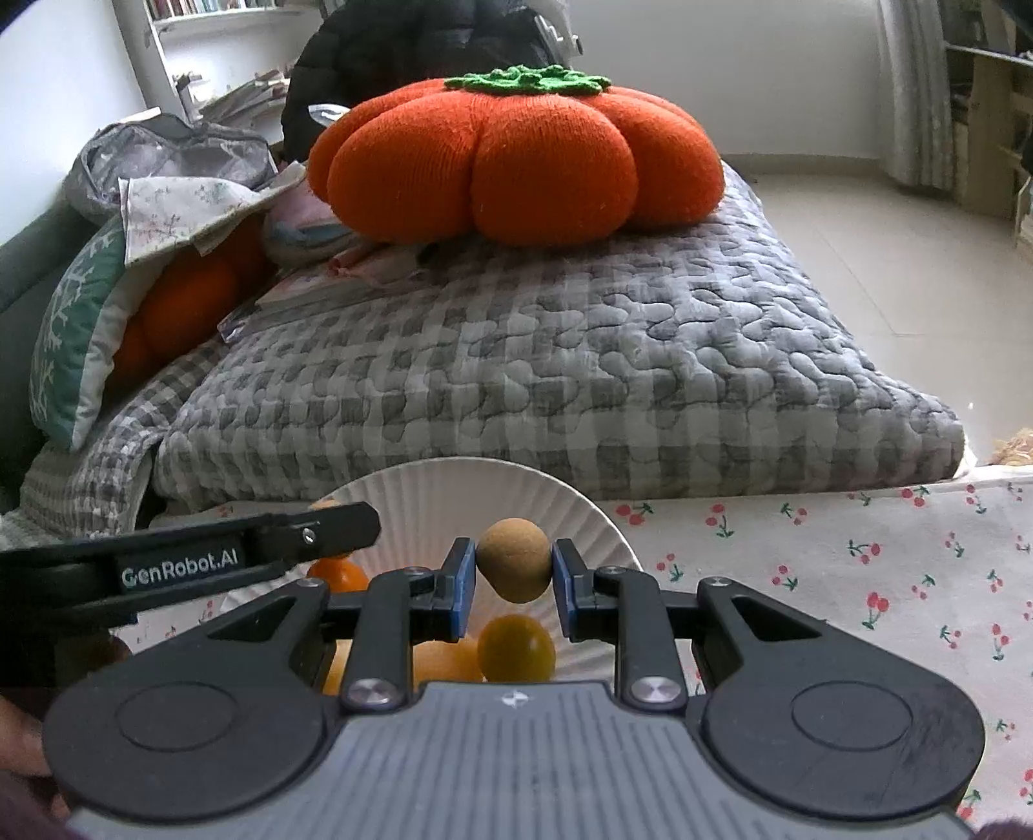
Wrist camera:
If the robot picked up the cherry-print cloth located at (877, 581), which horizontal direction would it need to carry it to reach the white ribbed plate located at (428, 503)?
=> left
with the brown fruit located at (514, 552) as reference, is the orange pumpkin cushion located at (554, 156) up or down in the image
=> up
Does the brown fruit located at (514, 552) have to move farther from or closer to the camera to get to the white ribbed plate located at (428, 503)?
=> farther
